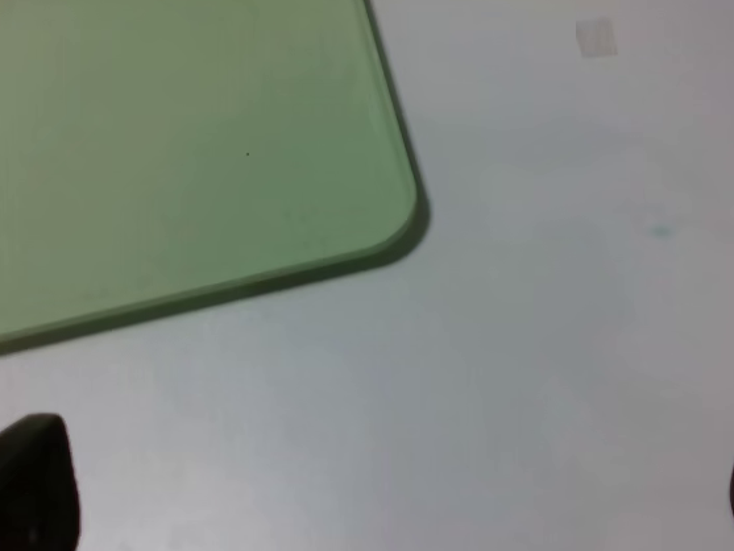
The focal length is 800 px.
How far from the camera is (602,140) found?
1.383 feet

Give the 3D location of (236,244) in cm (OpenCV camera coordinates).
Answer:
(-6.7, -1.6, 41.0)

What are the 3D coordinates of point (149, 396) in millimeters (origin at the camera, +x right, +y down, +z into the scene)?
(-102, 57, 379)

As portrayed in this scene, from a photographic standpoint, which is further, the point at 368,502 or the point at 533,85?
the point at 533,85

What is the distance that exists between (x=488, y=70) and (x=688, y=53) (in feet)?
0.36

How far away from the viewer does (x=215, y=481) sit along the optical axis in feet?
1.17

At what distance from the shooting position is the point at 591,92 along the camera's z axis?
438 mm

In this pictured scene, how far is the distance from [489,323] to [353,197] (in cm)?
9.9

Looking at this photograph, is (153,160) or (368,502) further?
(153,160)

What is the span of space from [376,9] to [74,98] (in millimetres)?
186

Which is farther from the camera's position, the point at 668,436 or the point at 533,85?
the point at 533,85

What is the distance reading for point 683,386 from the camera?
35.5 centimetres

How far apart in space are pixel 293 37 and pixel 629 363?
0.27 metres

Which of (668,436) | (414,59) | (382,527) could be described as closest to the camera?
(668,436)

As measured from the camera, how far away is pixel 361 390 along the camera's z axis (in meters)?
0.37

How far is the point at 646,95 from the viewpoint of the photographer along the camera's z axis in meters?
0.43

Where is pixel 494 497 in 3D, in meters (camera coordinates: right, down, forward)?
(0.054, 0.094, 0.340)

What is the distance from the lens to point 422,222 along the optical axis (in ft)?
1.35

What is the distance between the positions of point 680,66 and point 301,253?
9.15 inches

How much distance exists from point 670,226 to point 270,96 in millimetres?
227

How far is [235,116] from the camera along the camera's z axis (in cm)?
45.2

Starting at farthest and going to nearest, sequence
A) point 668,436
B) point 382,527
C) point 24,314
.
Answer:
point 24,314 > point 382,527 > point 668,436

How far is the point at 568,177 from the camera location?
1.356ft
